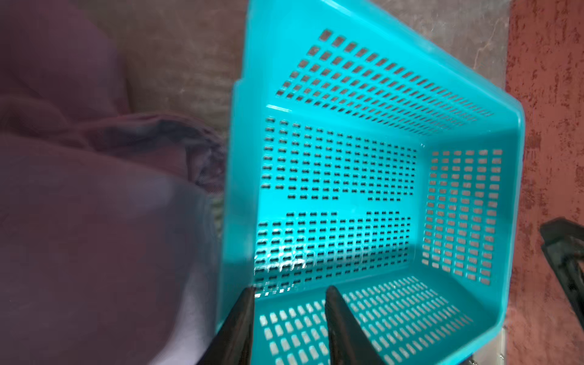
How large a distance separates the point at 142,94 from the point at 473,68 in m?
0.536

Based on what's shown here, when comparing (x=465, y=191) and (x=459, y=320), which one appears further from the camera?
(x=465, y=191)

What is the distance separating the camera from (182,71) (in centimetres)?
17.0

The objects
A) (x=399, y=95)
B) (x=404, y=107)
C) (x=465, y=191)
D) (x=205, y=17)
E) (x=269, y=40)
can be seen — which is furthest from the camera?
(x=465, y=191)

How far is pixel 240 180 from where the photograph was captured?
102 millimetres

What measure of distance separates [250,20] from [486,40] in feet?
1.782

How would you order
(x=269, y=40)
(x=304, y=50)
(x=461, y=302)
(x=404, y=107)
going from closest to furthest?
(x=269, y=40) < (x=304, y=50) < (x=404, y=107) < (x=461, y=302)

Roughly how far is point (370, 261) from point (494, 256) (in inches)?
5.85

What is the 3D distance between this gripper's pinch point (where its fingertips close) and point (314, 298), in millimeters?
159

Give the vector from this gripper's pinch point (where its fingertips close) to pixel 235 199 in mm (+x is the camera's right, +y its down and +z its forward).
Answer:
(-27, -42, 5)

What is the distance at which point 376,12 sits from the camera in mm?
130

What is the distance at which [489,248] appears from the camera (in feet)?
0.863

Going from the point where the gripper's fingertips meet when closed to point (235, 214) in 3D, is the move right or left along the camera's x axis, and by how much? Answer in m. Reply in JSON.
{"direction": "left", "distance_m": 0.027}

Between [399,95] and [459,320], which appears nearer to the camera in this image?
[399,95]

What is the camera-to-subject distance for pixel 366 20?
12.6 centimetres

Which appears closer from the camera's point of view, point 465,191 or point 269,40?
point 269,40

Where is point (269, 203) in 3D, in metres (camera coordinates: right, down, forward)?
(-0.022, 0.022, 0.212)

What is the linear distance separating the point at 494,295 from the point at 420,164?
18.0cm

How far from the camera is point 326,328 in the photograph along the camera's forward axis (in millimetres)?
202

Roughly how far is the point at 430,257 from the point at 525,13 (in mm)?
614

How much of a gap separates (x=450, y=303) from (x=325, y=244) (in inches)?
7.29

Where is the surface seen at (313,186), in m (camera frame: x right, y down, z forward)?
(0.027, 0.006, 0.237)

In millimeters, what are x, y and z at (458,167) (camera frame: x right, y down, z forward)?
(246, -19, 299)

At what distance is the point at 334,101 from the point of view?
0.679 ft

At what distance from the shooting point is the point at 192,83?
0.174 metres

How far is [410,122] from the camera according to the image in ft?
0.857

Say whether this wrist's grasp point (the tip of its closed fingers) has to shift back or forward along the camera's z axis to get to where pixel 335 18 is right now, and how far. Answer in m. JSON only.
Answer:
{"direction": "forward", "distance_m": 0.026}
